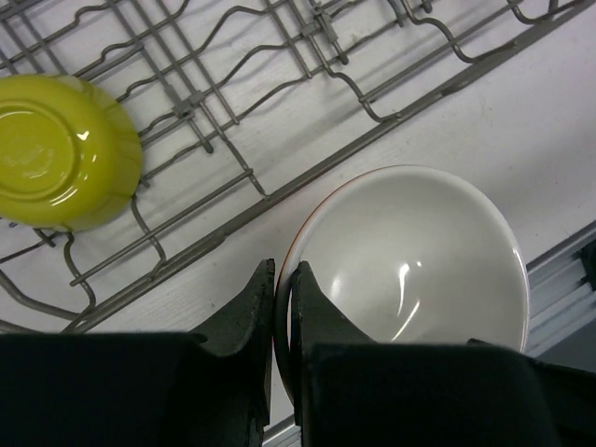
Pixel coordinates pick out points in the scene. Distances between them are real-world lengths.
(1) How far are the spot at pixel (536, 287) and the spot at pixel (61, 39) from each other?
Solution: About 18.5 in.
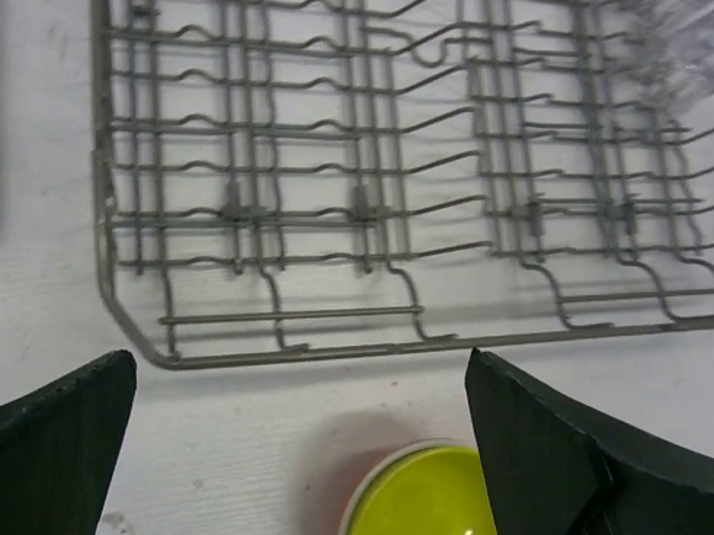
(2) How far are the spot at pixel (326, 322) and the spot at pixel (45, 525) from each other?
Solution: About 10.4 in.
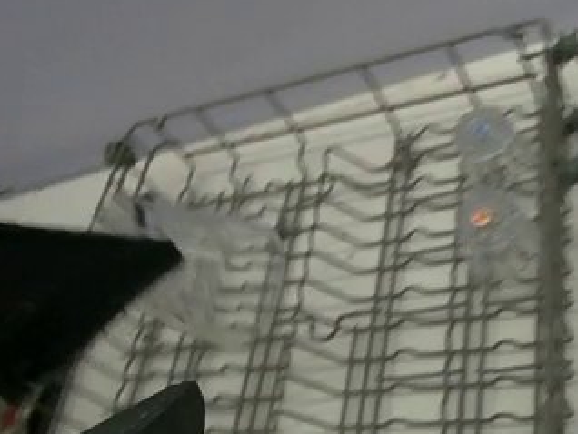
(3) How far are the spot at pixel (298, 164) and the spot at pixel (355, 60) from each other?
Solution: About 5.1 in.
